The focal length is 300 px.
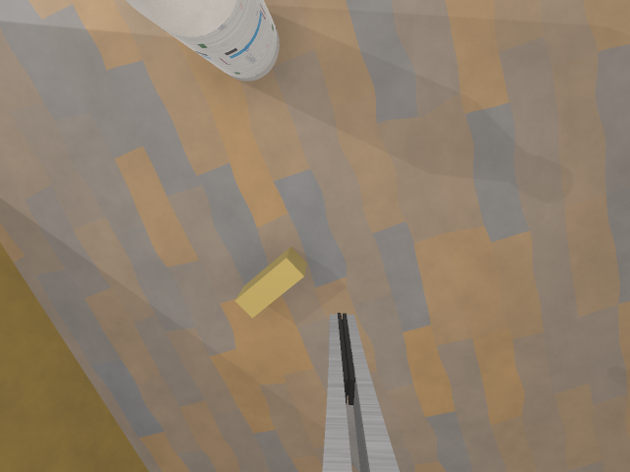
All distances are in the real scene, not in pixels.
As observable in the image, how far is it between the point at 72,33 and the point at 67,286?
29.4 centimetres

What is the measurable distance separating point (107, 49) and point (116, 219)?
0.181 m

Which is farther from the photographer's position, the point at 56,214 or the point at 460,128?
the point at 56,214

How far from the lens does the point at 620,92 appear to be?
0.298 meters

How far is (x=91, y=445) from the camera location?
53.5cm

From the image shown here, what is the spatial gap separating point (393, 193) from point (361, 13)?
17.8 cm

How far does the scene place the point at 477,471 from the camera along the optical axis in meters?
0.443

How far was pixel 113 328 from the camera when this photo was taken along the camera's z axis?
407mm

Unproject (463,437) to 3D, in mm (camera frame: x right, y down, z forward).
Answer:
(209, 284, 427)

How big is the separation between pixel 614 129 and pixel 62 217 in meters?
0.618

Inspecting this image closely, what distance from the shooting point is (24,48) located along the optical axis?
31.5cm

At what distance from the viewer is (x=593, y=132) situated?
0.309m

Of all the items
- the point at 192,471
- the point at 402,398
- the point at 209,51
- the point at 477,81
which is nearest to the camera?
the point at 209,51

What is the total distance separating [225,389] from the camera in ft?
1.397

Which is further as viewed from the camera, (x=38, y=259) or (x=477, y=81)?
(x=38, y=259)

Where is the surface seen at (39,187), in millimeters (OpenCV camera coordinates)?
(-324, -57, 357)

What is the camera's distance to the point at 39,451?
1.515ft
